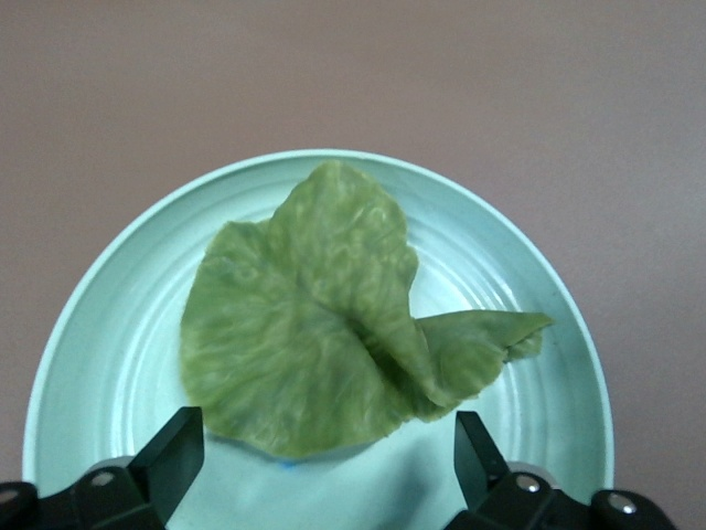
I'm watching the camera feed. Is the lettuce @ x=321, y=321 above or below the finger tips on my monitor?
Above
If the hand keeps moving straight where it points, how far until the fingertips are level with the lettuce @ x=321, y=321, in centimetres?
About 0.7 cm
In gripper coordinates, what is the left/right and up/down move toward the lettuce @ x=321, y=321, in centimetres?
Left by 0.3 cm, up by 4.1 cm
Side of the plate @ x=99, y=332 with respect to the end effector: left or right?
Left
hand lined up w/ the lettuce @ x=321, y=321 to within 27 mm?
No
